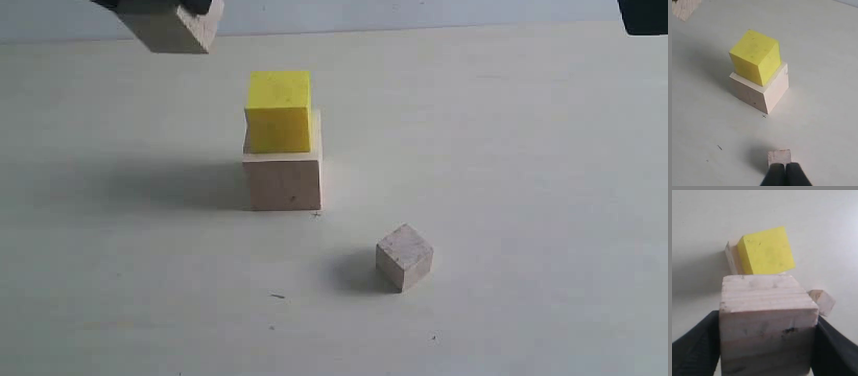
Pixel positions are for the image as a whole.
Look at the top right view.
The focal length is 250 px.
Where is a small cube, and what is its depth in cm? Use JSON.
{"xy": [779, 156], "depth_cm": 42.5}
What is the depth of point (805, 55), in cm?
58.3
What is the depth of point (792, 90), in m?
0.537
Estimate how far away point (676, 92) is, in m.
0.554
